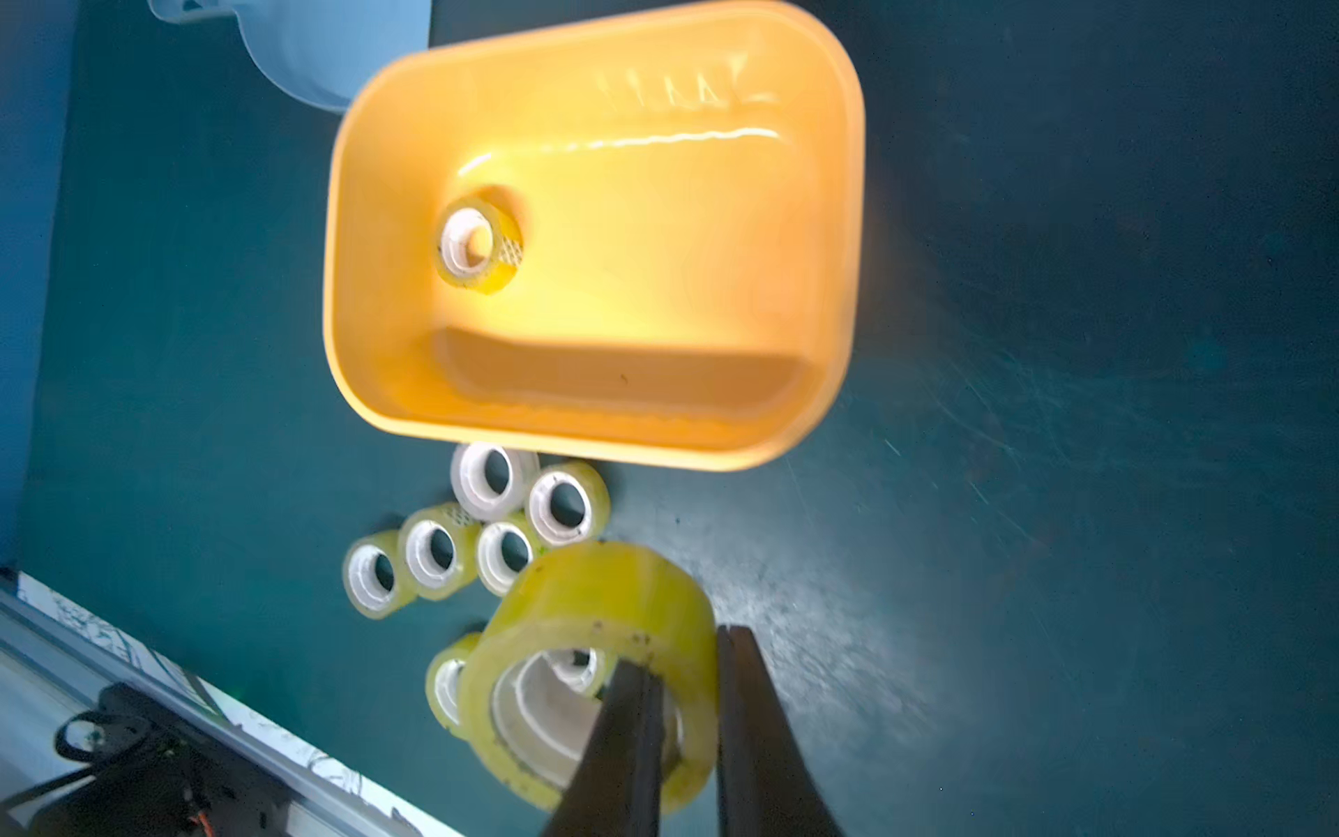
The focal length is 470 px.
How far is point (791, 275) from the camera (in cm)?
22.6
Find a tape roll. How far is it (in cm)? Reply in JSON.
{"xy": [439, 579], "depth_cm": 27.3}
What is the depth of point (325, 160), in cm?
31.8
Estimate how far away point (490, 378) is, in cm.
27.3
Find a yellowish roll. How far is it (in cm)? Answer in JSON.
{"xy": [374, 600], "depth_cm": 28.5}
